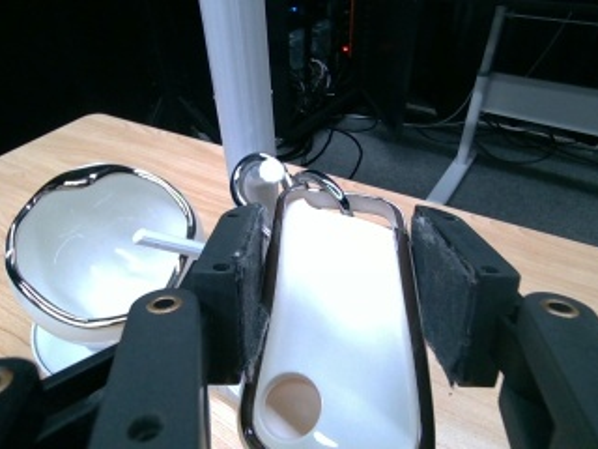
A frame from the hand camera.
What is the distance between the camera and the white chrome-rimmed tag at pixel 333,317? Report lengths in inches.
3.3
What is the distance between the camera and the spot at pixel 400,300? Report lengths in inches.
3.4
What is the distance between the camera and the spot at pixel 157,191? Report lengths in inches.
12.3
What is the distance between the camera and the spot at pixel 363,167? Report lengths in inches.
68.0
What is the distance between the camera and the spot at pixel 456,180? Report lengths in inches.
62.5
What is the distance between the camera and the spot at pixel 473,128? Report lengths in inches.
61.2
